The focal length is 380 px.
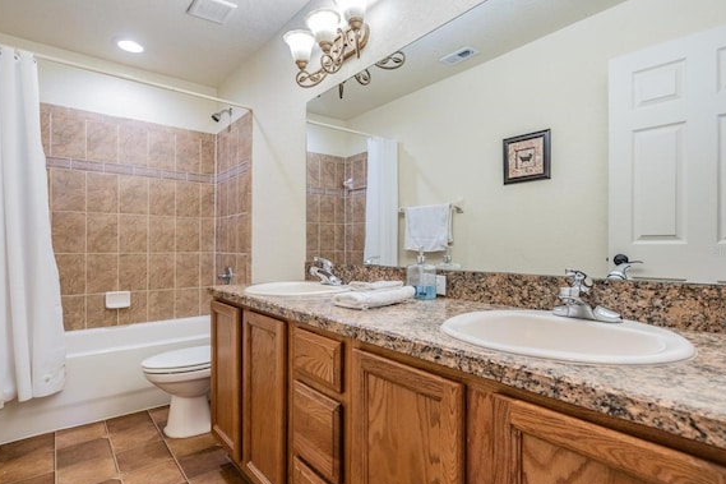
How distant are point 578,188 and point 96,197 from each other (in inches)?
114

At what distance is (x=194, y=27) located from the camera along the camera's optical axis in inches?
89.2

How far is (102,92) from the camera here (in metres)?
2.65

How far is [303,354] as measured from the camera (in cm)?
117

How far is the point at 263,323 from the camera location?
53.7 inches

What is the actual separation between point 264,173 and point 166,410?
64.9 inches

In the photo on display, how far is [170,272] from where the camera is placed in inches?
115

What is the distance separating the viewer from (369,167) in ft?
5.96

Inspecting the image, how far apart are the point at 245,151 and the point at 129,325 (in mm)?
1493

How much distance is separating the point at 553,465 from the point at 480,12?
1345 mm

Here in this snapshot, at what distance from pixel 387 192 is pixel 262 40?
4.79 ft

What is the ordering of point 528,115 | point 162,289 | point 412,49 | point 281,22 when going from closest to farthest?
1. point 528,115
2. point 412,49
3. point 281,22
4. point 162,289

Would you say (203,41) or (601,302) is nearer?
(601,302)

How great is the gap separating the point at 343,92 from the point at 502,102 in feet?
2.74

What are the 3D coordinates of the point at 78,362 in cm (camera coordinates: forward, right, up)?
(218, -167, -70)

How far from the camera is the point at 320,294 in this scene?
5.08 feet

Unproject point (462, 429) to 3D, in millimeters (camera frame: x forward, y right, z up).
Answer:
(730, 189, -358)

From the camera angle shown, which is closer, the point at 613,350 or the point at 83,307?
the point at 613,350

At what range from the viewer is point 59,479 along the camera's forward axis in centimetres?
163

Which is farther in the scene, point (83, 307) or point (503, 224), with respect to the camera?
point (83, 307)

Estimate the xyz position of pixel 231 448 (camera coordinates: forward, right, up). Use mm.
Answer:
(1600, -562, -883)

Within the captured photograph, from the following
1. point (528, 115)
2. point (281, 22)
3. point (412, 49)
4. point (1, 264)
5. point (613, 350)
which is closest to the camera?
point (613, 350)

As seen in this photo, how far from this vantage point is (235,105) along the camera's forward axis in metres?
2.52
